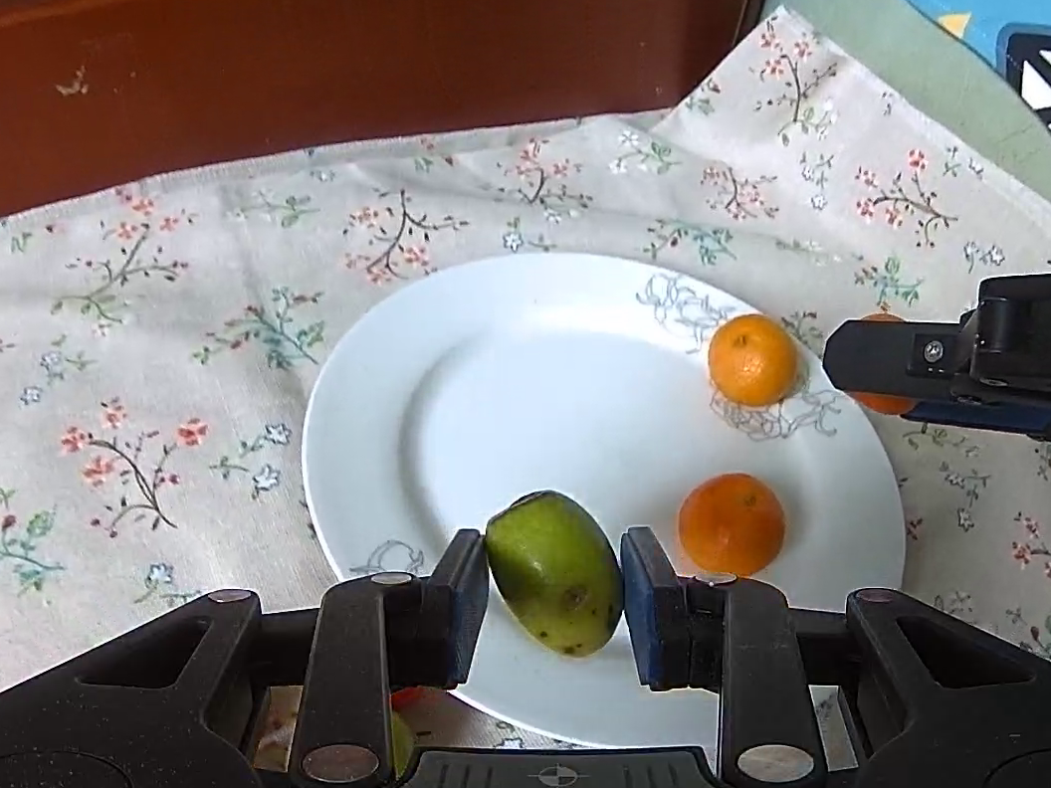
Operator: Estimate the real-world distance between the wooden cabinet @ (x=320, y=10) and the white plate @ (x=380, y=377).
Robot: 17.1 centimetres
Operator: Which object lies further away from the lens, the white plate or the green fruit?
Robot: the white plate
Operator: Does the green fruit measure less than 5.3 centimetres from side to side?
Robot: yes
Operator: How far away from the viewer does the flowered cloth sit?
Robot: 24.3 centimetres
